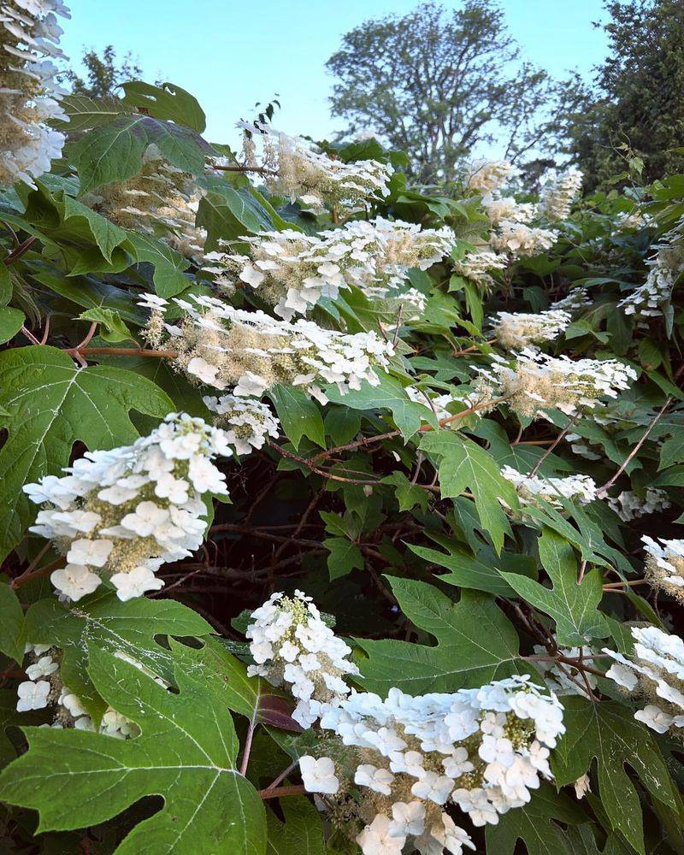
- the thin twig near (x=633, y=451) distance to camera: 1.04 meters
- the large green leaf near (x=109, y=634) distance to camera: 0.59 meters
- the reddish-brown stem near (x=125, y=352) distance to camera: 0.71 meters
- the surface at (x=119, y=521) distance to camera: 0.51 meters
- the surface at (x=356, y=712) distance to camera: 0.54 meters
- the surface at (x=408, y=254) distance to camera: 0.99 meters
